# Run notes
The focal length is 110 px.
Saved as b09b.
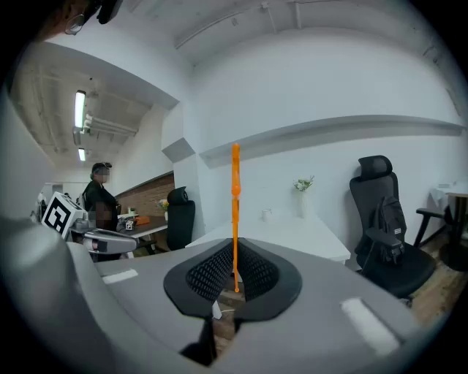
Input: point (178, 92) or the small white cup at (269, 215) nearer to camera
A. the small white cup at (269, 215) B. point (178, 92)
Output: A
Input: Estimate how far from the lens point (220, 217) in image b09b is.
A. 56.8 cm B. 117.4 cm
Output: B
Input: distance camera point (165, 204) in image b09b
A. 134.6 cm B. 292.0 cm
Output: A
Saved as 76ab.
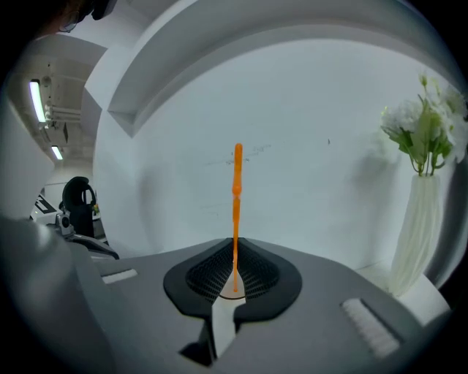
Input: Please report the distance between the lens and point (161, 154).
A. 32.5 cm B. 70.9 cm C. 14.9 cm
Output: A
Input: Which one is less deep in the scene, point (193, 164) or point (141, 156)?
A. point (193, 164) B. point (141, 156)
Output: A
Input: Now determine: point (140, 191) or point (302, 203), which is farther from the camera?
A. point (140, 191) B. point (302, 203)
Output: A
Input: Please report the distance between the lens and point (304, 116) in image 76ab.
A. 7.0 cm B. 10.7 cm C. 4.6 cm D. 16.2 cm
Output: D
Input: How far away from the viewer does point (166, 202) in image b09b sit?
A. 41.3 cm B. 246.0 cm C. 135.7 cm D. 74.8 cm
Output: C
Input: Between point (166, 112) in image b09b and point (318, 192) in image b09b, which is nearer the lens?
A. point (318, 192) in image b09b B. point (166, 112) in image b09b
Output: A
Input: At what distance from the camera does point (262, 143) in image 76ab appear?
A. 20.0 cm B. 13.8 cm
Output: A
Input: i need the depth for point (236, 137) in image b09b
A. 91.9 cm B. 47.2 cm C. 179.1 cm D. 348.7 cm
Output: A
